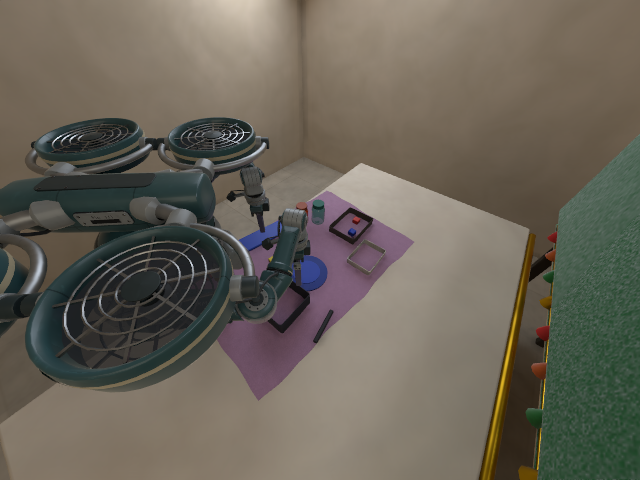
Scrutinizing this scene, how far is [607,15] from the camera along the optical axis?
3.930ft

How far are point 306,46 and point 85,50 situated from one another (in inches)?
70.91

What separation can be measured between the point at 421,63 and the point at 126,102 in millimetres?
2155

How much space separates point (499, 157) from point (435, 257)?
4.519 ft

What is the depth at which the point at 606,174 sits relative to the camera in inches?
35.44

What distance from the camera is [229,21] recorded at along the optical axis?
67.66 inches

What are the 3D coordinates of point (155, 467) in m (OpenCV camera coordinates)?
(-0.423, 0.585, 0.581)

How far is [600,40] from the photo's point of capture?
1.252 metres

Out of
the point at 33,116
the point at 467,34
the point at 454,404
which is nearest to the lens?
the point at 454,404

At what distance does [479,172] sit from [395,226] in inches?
52.45

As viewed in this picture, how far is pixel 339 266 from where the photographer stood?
40.61 inches

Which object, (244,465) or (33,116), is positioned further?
(33,116)

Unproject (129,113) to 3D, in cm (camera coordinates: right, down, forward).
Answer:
(-127.9, -85.0, 151.8)

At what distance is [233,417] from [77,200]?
0.665m

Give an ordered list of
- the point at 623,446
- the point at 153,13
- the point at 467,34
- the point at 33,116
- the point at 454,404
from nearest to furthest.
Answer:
the point at 623,446 → the point at 454,404 → the point at 33,116 → the point at 153,13 → the point at 467,34

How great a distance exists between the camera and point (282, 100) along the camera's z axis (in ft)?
8.031

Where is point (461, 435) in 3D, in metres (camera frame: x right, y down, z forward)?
(0.403, 0.557, 0.644)

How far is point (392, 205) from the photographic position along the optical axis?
135.0 centimetres

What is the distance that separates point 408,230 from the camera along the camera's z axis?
120.8cm

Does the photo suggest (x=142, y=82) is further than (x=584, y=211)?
Yes

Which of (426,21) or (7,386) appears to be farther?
(426,21)

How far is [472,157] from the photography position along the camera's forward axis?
76.30 inches

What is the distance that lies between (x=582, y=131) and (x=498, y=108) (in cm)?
51.3
